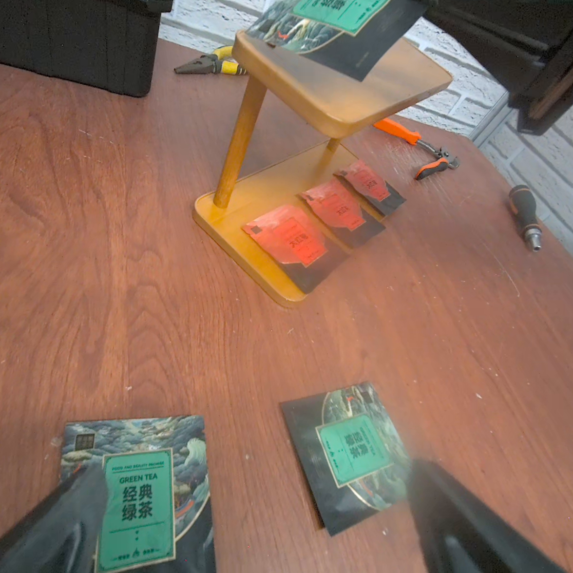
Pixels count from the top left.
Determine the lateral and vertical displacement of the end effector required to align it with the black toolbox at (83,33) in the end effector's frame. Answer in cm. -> 18 left and 15 up
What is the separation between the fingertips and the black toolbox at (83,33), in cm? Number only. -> 41
